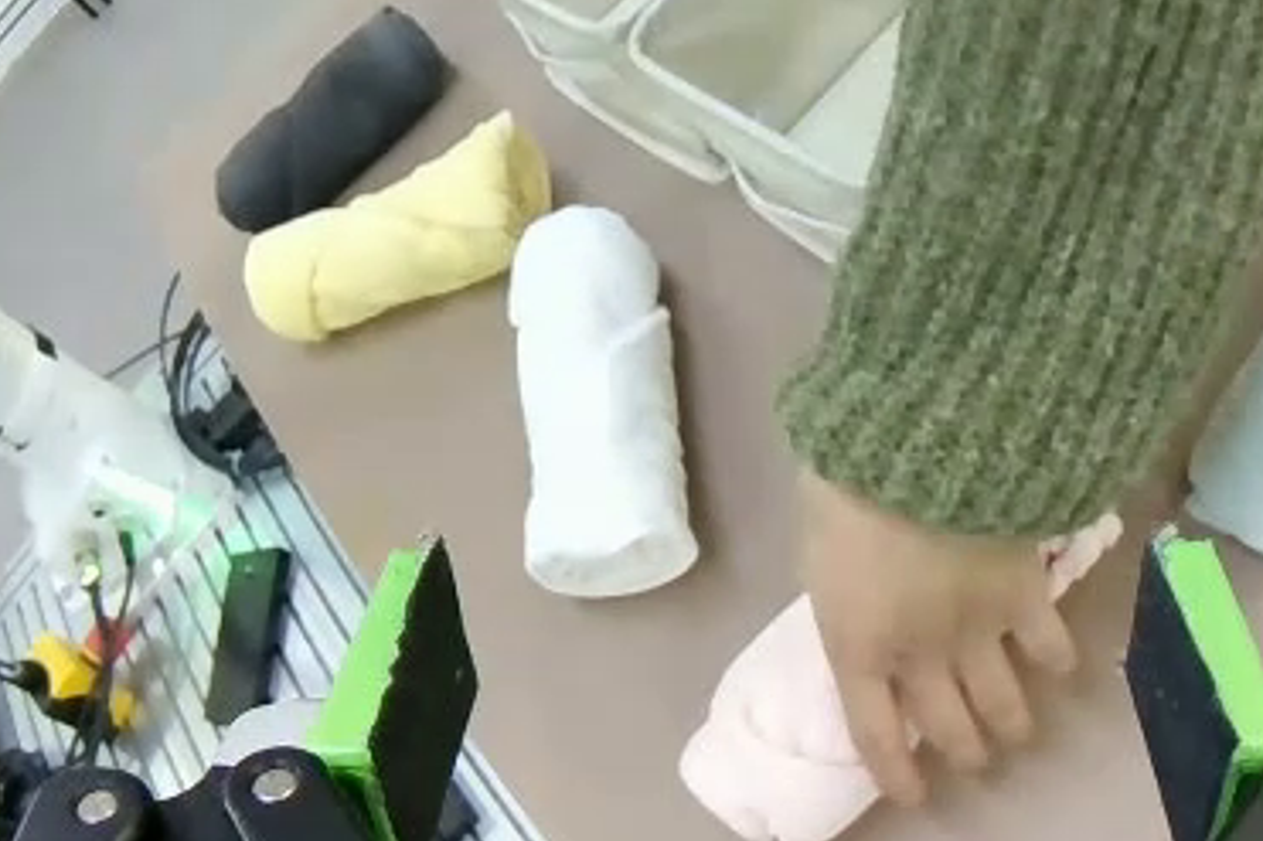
> Is the yellow roll at (434,233)'s width under 7 inches? Answer yes or no.
yes
> Find the true width of the white roll at (600,393). Answer in inches.
3.0
> From the camera's point of view, which is nearer: the white roll at (600,393) or the yellow roll at (434,233)?
white roll
> Say how far the white roll at (600,393) is from the yellow roll at (434,233). Answer in inches.
8.0
